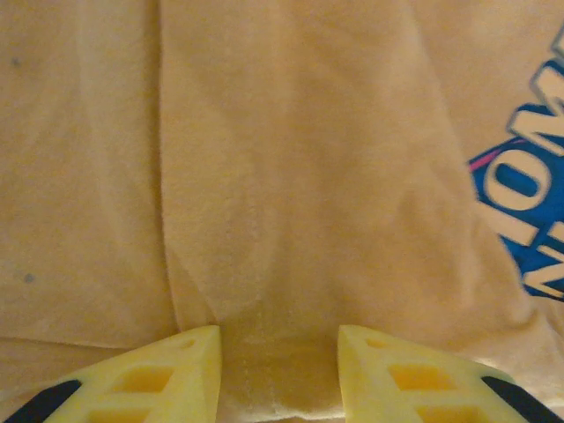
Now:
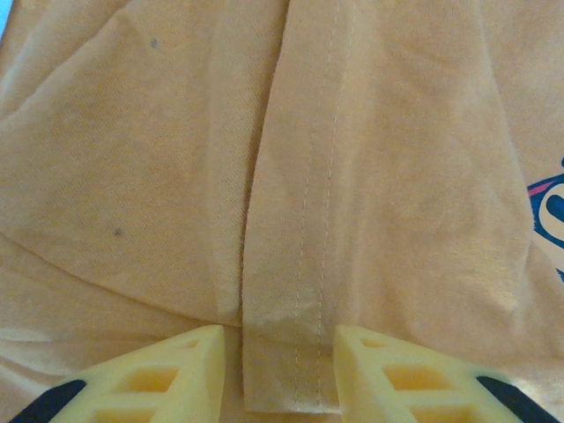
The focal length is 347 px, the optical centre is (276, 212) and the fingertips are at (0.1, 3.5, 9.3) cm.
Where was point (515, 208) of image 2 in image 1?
[456, 186]
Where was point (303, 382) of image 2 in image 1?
[255, 392]
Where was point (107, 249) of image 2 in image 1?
[20, 299]
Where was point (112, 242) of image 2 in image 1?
[23, 291]
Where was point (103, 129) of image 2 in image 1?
out of view
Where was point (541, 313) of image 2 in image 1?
[491, 287]
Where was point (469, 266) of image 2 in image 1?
[412, 246]
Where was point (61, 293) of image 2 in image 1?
out of view
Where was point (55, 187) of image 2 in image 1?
out of view
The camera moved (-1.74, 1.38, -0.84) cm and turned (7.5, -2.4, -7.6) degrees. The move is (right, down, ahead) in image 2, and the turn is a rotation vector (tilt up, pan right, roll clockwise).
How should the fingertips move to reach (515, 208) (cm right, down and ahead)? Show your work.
Same point in image 1: (456, 186)
Lens distortion: small
Corrected for the turn = (456, 186) rotated by (-7.5, 2.4, 7.6) degrees = (474, 257)
Disparity in y = 257 - 208 = 49 px
Pixels from centre = 257 - 212 = 45 px
Depth = (focal length * move down - pixels from centre * move ahead) / disparity = (347 * 1.38 - 45 * (-0.84)) / 49 = (478.86 - (-37.8)) / 49 = 516.66 / 49 = 10.5 cm
Right of the camera = (x - centre x) * depth / focal length = (515 - 276) * 10.5 / 347 = 7.2 cm
Down from the camera = (y - centre y) * depth / focal length = (208 - 212) * 10.5 / 347 = -0.1 cm
Offset = (right, down, depth) - fingertips = (7.2, -0.1, 10.5) - (0.1, 3.5, 9.3) = (7.1, -3.6, 1.2) cm
Between the fingers? no
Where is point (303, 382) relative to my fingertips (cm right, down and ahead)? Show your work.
Same point in image 1: (255, 392)
Lens distortion: small
Corrected for the turn = (255, 392) rotated by (-7.5, 2.4, 7.6) degrees = (240, 449)
Disparity in y = 449 - 382 = 67 px
Pixels from centre = 449 - 212 = 237 px
Depth = (focal length * move down - pixels from centre * move ahead) / disparity = (347 * 1.38 - 237 * (-0.84)) / 67 = (478.86 - (-199.08)) / 67 = 677.94 / 67 = 10.1 cm
Right of the camera = (x - centre x) * depth / focal length = (303 - 276) * 10.1 / 347 = 0.8 cm
Down from the camera = (y - centre y) * depth / focal length = (382 - 212) * 10.1 / 347 = 4.9 cm
Offset = (right, down, depth) - fingertips = (0.8, 4.9, 10.1) - (0.1, 3.5, 9.3) = (0.7, 1.4, 0.8) cm
Between the fingers? maybe
